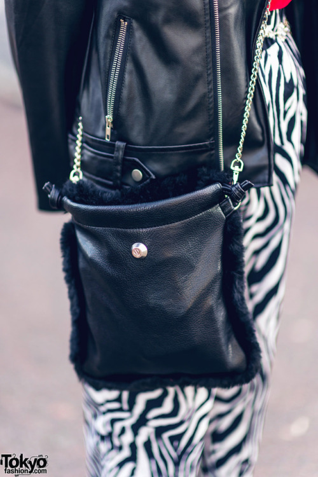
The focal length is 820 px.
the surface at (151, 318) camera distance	1008mm.
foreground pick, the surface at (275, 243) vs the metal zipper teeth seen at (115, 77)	The metal zipper teeth seen at (115, 77).
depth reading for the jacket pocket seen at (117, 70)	983mm.
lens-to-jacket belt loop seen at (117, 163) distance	1020mm.
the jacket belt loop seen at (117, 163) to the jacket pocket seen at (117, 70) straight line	114mm.
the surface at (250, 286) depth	1147mm.
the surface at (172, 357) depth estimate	1033mm.
